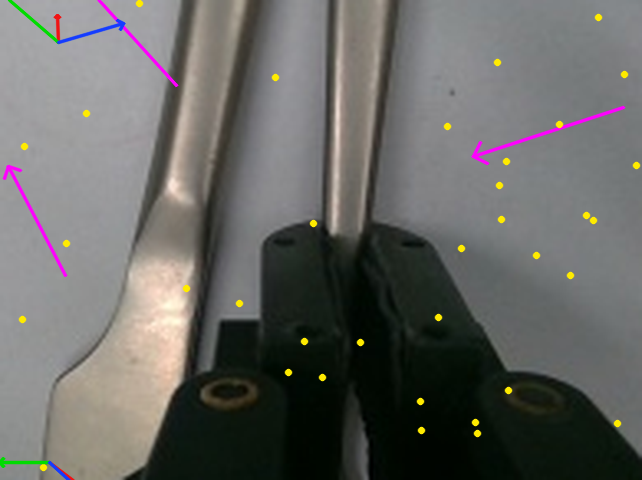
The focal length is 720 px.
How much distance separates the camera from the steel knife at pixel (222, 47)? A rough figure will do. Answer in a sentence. That's 102 mm.
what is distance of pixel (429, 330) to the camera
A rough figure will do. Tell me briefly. Around 74 mm.
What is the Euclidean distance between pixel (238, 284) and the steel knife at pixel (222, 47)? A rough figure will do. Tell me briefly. approx 35 mm
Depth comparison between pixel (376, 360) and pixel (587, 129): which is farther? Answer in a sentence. The farther one is pixel (587, 129).
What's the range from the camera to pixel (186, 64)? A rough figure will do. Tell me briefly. Somewhere near 103 mm.
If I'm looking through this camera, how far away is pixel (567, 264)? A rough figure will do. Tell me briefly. Maybe 107 mm.
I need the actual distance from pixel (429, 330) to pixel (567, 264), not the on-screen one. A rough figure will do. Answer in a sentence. The distance is about 42 mm.
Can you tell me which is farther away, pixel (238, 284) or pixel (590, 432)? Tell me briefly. Pixel (238, 284), by depth.
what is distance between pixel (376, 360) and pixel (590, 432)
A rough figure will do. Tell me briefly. About 24 mm, straight-line.
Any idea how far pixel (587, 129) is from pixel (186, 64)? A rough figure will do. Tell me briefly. Estimated: 59 mm.
